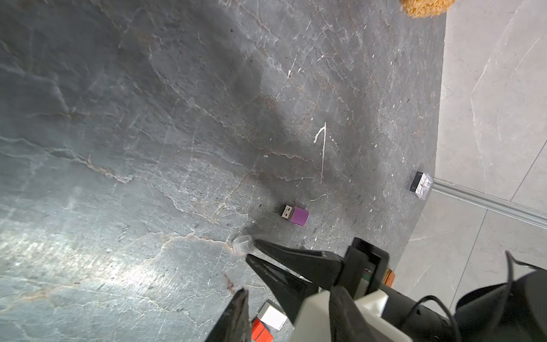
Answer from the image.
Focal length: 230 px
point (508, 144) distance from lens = 57.8 cm
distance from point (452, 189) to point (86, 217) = 107.8 cm
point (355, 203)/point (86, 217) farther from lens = point (355, 203)
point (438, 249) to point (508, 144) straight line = 41.3 cm
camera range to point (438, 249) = 81.2 cm
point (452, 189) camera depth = 85.2 cm
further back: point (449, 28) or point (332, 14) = point (449, 28)
